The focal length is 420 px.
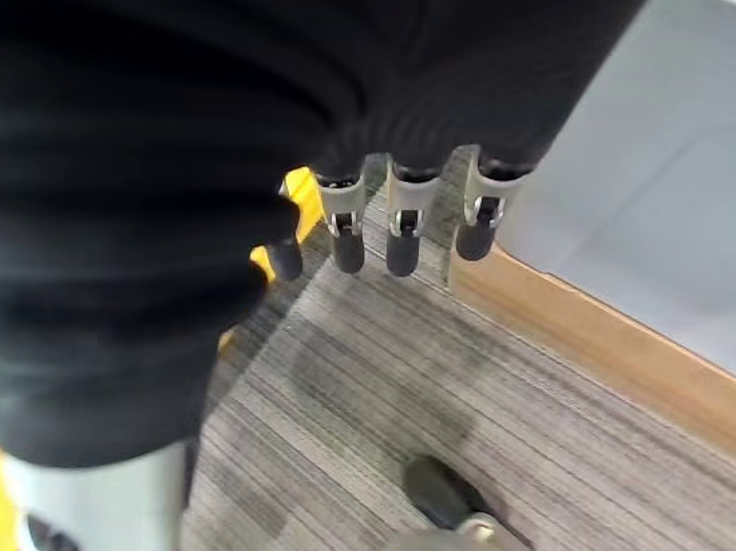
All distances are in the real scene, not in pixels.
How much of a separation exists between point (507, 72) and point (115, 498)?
0.092m

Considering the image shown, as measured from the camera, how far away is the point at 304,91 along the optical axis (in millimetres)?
66

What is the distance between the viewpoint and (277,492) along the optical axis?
557 mm

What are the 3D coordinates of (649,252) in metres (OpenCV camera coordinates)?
(0.220, -0.017, 0.355)

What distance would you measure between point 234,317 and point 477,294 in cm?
54.0

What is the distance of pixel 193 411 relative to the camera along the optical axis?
0.206 feet

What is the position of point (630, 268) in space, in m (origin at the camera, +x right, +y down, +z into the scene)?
(0.220, -0.005, 0.378)

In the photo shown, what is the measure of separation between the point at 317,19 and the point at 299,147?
2.0 centimetres

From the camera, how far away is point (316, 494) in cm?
55.3

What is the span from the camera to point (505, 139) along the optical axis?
9.7 cm

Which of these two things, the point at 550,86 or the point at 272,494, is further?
the point at 272,494

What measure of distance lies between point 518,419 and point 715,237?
33.4 centimetres

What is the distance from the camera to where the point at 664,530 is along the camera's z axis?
0.518 meters

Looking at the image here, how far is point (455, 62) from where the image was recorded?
73 millimetres

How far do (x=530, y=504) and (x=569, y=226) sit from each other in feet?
1.211

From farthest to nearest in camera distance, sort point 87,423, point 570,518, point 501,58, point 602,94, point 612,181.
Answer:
point 570,518, point 612,181, point 602,94, point 501,58, point 87,423

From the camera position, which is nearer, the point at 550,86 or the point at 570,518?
the point at 550,86

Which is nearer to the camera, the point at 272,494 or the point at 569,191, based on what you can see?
the point at 569,191

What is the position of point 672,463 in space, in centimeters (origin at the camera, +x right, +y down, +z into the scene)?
(37.8, 23.5, 54.0)

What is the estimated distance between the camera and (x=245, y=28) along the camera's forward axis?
0.052 m

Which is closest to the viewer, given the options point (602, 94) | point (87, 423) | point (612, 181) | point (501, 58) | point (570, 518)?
point (87, 423)

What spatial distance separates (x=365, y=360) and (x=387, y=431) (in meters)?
0.102

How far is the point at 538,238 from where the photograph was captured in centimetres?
40.6
